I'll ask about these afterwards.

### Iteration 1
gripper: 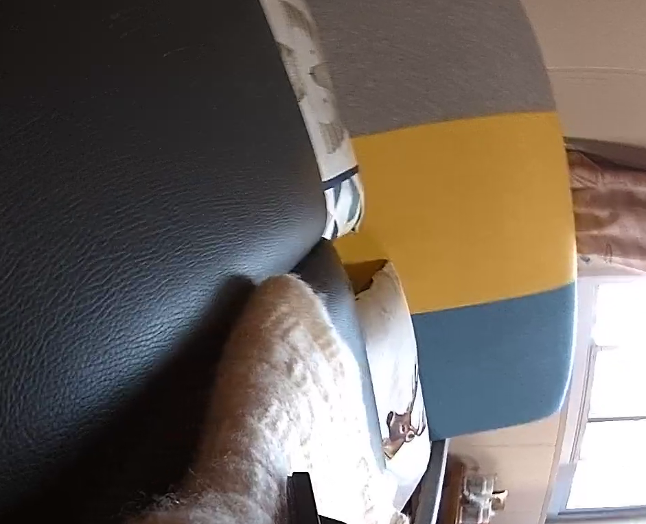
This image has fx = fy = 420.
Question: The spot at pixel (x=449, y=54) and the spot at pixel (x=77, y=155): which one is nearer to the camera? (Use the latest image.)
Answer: the spot at pixel (x=77, y=155)


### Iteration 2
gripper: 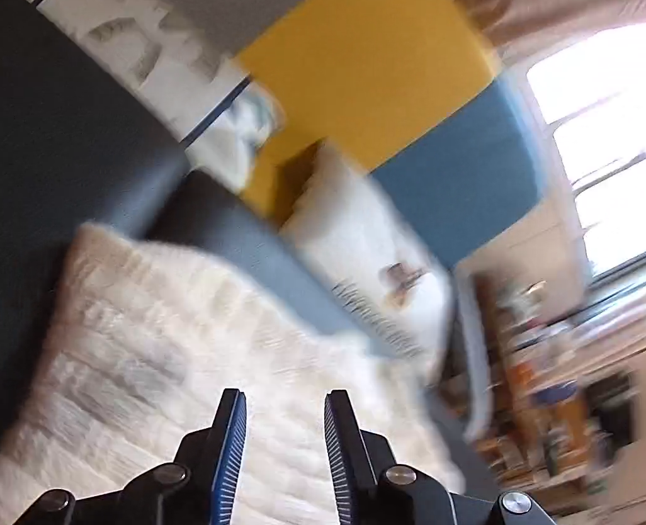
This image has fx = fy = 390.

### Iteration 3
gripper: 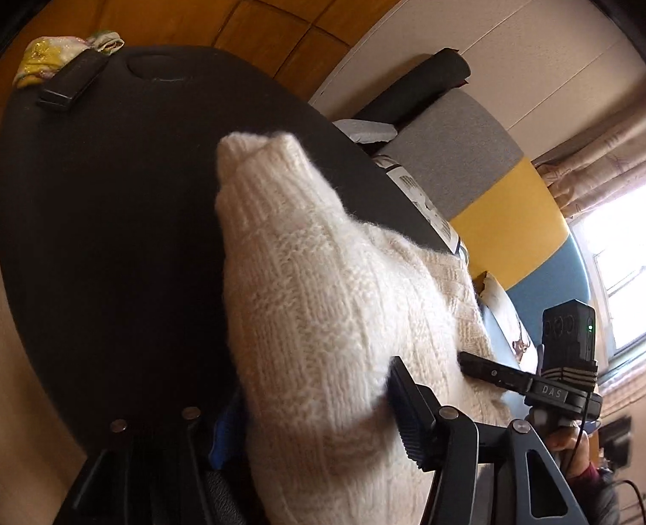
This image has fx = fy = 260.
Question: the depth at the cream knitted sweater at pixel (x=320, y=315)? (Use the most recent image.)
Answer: approximately 0.097 m

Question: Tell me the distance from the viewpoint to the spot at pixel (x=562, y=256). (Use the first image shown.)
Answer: approximately 0.813 m

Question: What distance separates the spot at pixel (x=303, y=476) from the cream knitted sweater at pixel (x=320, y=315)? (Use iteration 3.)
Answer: approximately 0.065 m

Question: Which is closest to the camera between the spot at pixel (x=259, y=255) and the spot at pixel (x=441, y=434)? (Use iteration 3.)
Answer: the spot at pixel (x=441, y=434)

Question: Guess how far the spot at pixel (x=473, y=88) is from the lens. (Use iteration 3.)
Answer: approximately 0.860 m

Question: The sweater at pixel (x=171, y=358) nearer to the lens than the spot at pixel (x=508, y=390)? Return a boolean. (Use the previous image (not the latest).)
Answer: true

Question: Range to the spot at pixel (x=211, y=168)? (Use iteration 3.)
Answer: approximately 0.228 m

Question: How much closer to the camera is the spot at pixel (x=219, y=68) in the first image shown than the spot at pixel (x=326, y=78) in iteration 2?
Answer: 0.510 m

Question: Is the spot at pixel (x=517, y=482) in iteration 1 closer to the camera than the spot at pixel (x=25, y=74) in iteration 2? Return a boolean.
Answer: false

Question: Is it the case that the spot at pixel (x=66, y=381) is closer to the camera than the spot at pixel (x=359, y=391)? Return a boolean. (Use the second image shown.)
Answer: true

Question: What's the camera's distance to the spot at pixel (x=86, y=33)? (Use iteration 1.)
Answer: approximately 0.117 m

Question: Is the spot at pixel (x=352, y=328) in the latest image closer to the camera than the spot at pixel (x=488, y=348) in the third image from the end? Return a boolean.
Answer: true

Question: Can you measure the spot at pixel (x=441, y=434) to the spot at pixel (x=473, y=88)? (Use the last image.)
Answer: approximately 1.341 m

